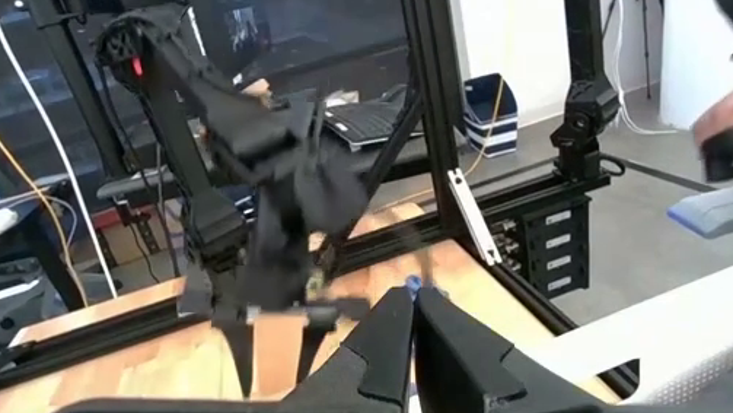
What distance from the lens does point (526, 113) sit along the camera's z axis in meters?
3.587

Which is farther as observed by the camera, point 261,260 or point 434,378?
point 261,260

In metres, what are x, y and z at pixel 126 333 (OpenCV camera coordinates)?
(-0.362, 0.191, 0.691)

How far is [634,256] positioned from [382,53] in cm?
196.8

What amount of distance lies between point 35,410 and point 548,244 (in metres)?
0.797

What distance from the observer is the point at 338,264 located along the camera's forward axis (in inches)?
28.97

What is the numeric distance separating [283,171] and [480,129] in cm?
310.0

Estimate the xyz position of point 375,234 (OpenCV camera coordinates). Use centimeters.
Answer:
(1.4, 4.7, 79.7)

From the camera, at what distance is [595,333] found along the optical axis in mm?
213

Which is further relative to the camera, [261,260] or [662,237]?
[662,237]

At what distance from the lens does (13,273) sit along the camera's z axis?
249.6 centimetres

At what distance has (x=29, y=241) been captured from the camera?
2.002m

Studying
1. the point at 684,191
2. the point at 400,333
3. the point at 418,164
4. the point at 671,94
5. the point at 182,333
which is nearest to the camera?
the point at 400,333

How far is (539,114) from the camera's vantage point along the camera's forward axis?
3615 millimetres

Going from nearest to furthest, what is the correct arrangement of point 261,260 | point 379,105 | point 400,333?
point 400,333 < point 261,260 < point 379,105

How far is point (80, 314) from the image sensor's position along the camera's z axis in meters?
0.776

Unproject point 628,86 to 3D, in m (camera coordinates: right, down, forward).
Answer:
(1.999, -0.909, 3.668)

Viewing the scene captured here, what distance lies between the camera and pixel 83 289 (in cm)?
219.5

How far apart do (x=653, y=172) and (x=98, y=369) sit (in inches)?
111.47

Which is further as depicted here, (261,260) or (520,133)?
(520,133)

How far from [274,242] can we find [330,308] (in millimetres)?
81

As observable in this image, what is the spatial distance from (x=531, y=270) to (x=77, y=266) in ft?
7.400

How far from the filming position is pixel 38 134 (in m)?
2.688
